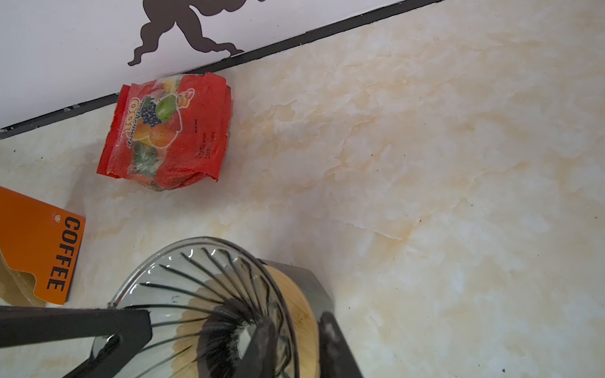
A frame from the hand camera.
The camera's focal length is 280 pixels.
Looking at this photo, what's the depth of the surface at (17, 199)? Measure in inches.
12.7 inches
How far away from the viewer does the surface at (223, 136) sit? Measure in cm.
34.9 centimeters
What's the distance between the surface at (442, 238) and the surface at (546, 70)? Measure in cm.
19.8 centimeters
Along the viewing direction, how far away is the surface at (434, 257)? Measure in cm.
26.7 centimeters
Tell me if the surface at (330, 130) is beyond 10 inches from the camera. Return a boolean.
true
